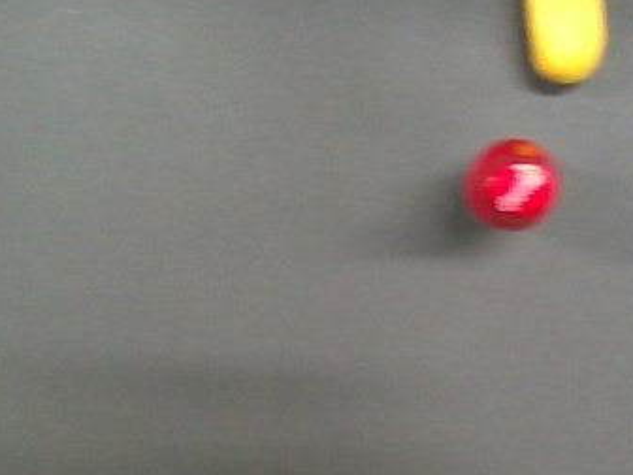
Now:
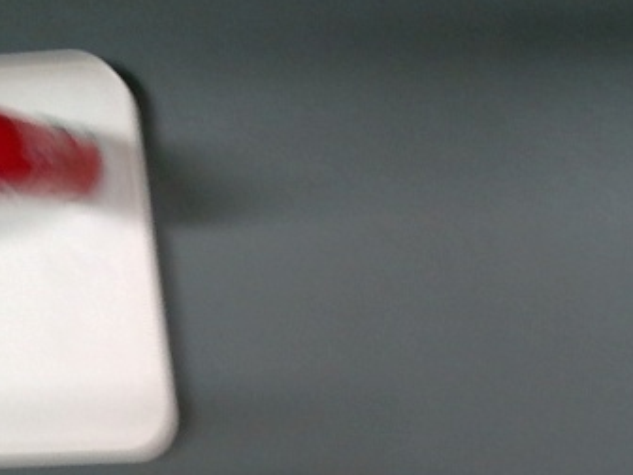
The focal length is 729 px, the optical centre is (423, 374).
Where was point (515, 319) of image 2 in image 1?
[272, 146]
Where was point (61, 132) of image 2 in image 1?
out of view
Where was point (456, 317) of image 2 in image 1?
[217, 139]
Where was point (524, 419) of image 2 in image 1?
[278, 246]
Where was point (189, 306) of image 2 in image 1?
out of view
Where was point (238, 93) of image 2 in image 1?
out of view
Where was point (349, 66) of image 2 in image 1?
out of view
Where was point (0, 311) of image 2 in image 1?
out of view
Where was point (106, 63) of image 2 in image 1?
out of view
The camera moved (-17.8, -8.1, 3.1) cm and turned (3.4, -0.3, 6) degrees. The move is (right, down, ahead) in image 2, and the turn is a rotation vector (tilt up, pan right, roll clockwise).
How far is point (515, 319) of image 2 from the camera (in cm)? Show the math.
Match in image 1: (272, 146)
Lens distortion: small
Corrected for the turn = (272, 146) rotated by (-3.4, 0.3, -6) degrees = (258, 209)
Shift in x = 258 - 515 = -257 px
Pixels from centre = 258 - 423 = -165 px
Depth = (focal length * move right - pixels from centre * move ahead) / shift = (729 * (-17.8) - (-165) * 3.1) / (-257) = (-12976.2 - (-511.5)) / (-257) = -12464.7 / (-257) = 48.5 cm
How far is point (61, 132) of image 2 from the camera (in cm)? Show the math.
Match in image 1: out of view, so can't triangulate
Estimated depth: about 42.1 cm
